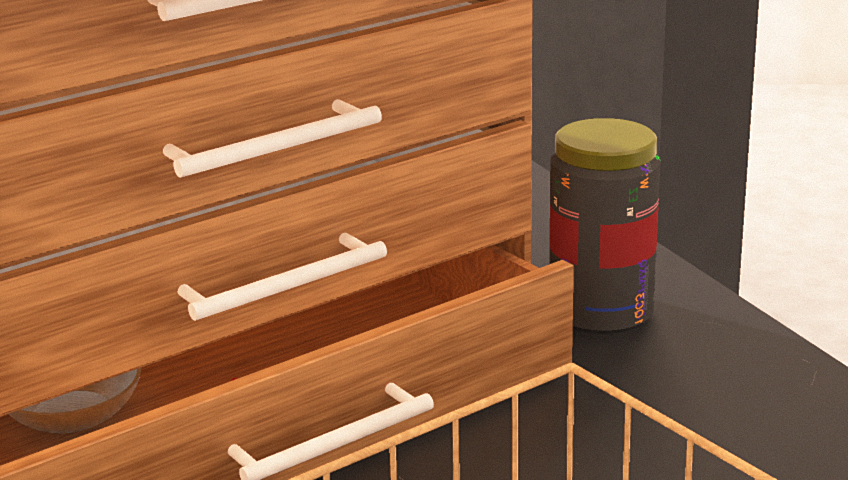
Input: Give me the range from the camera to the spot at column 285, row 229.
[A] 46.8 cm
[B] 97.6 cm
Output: [B] 97.6 cm
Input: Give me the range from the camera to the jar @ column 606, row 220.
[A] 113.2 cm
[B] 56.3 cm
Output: [A] 113.2 cm
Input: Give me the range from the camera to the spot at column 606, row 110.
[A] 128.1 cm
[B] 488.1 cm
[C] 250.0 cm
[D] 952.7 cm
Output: [C] 250.0 cm
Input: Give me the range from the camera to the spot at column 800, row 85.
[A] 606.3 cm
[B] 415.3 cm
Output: [B] 415.3 cm
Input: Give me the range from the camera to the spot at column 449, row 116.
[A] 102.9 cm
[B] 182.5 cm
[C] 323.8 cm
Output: [A] 102.9 cm
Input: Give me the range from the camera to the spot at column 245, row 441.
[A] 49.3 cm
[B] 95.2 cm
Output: [B] 95.2 cm
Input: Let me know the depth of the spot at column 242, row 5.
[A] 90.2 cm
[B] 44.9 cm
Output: [A] 90.2 cm
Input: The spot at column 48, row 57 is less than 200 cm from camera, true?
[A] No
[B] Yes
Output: [B] Yes
